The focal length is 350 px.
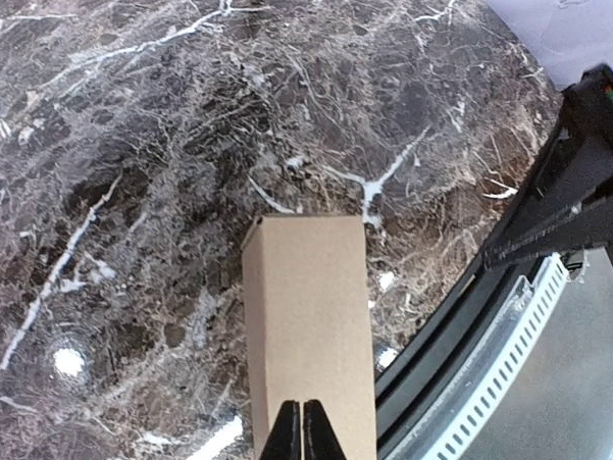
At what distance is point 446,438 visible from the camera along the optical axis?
0.254 m

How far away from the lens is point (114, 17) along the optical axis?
9.87 inches

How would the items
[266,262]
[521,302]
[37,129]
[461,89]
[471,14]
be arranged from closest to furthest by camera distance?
[266,262], [37,129], [521,302], [461,89], [471,14]

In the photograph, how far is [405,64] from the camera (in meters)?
0.329

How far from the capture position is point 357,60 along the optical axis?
1.019 feet

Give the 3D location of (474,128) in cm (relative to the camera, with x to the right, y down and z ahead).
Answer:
(18.2, -10.9, 33.8)

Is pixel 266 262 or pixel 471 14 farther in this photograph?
pixel 471 14

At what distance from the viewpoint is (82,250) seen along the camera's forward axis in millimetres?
211

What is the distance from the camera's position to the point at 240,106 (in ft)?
0.873

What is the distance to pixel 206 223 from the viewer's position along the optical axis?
0.789 feet

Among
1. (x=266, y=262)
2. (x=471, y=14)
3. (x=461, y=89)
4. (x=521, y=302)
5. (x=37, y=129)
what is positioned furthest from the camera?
(x=471, y=14)

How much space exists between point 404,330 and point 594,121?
20.6cm

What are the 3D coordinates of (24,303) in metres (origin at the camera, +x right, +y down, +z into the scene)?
(-0.201, 0.053, 0.190)

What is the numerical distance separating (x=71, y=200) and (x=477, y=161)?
1.209ft

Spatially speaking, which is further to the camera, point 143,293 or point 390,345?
point 390,345

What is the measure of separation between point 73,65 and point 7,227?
0.147 meters

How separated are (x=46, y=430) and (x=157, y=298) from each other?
0.139m

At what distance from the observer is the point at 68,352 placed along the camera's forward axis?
7.62 inches

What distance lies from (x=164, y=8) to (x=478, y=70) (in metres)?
0.361

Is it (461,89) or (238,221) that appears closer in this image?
(238,221)

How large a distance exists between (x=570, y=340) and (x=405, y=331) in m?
0.248

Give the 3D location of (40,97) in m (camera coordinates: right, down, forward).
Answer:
(-0.222, -0.111, 0.219)

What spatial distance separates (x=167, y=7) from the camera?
26.8cm
